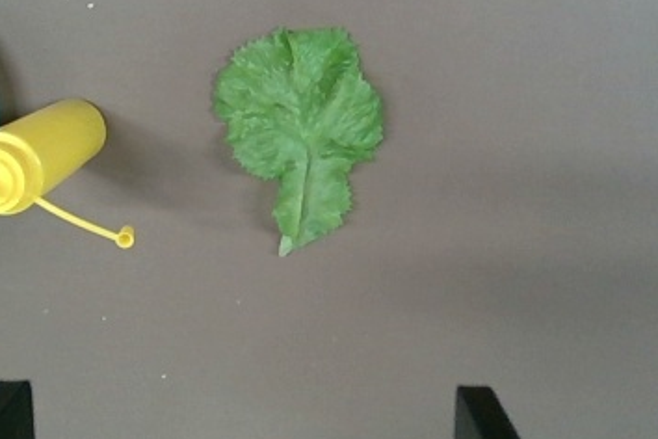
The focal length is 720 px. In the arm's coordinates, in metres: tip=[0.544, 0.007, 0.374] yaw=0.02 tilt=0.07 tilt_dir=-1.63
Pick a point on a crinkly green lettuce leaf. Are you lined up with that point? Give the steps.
Crinkly green lettuce leaf: pixel (300, 110)
Spot straight below the gripper: (280, 131)
Error right in the image ≈ 0.014 m
Error up in the image ≈ 0.015 m
Image right, in the arm's axes = (cos(yaw), sin(yaw)) = (cos(0.02), sin(0.02)) = (1.000, 0.020)
Image up, in the arm's axes = (-sin(yaw), cos(yaw)) = (-0.020, 1.000)
Move = error right × image right + error up × image up = 0.014 × (1.000, 0.020) + 0.015 × (-0.020, 1.000) = (0.014, 0.015) m
Goal = tip + move = (0.544, 0.007) + (0.014, 0.015) = (0.558, 0.022) m
Length of the move = √(0.014² + 0.015²) = 0.021 m
Lined up (within 0.02 m)? 0.021 ≥ 0.02, so no
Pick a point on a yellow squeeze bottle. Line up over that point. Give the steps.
Yellow squeeze bottle: pixel (15, 164)
Spot straight below the gripper: (280, 131)
Error right in the image ≈ -0.141 m
Error up in the image ≈ 0.007 m (as if seen from straight overhead; perspective puts the point's pixel below the landing spot)
Image right, in the arm's axes = (cos(yaw), sin(yaw)) = (cos(0.02), sin(0.02)) = (1.000, 0.020)
Image up, in the arm's axes = (-sin(yaw), cos(yaw)) = (-0.020, 1.000)
Move = error right × image right + error up × image up = -0.141 × (1.000, 0.020) + 0.007 × (-0.020, 1.000) = (-0.141, 0.004) m
Goal = tip + move = (0.544, 0.007) + (-0.141, 0.004) = (0.403, 0.011) m
Length of the move = √((-0.141)² + 0.004²) = 0.141 m
Lined up already (within 0.02 m)? 0.141 ≥ 0.02, so no
